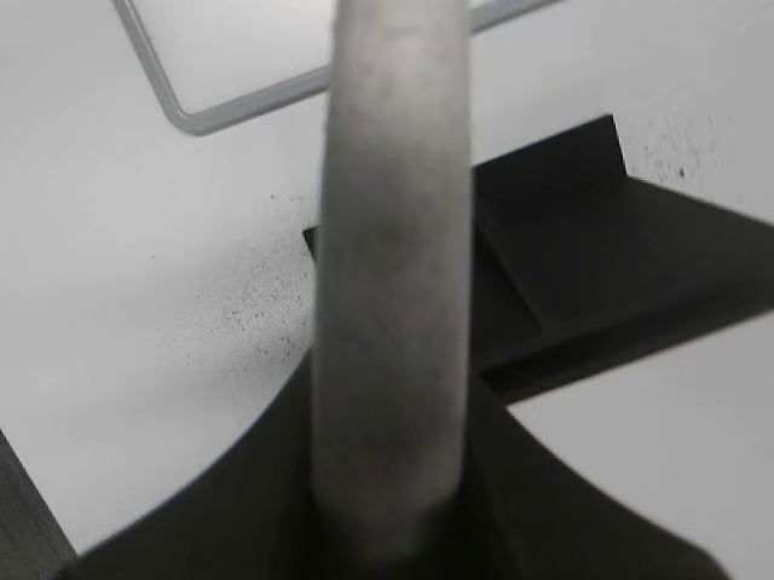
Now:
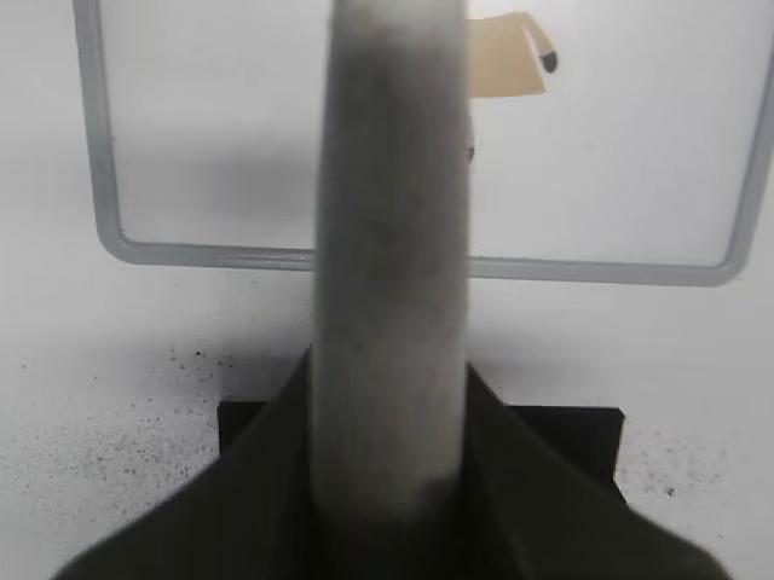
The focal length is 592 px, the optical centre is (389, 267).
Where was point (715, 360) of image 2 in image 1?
[667, 43]
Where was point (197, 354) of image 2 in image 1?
[272, 198]
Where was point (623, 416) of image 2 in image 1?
[613, 120]
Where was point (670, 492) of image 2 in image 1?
[682, 173]
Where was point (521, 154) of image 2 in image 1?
out of view
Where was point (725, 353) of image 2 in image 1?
[672, 34]
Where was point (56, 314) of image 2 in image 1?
[163, 204]
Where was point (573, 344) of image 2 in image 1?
[550, 76]
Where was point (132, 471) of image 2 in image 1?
[261, 315]
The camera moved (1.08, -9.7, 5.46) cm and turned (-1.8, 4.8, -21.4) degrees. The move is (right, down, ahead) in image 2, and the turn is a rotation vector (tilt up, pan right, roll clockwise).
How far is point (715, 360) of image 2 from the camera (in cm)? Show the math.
Same point in image 1: (667, 43)
Lens distortion: small
Without the rotation = (667, 43) rotated by (1.8, -4.8, 21.4) degrees = (675, 136)
Parallax in y = 136 − 360 = -224 px
Pixels from centre = 136 − 267 = -131 px
Depth = (focal length × move down − pixels from centre × move ahead) / parallax = (592 × (-9.7) − (-131) × 5.46) / (-224) = (-5742.4 − (-715.26)) / (-224) = -5027.14 / (-224) = 22.4 cm
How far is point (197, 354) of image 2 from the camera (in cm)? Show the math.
Same point in image 1: (272, 198)
Lens distortion: small
Without the rotation = (272, 198) rotated by (1.8, -4.8, 21.4) degrees = (258, 130)
Parallax in y = 130 − 354 = -224 px
Pixels from centre = 130 − 267 = -137 px
Depth = (focal length × move down − pixels from centre × move ahead) / parallax = (592 × (-9.7) − (-137) × 5.46) / (-224) = (-5742.4 − (-748.02)) / (-224) = -4994.38 / (-224) = 22.3 cm
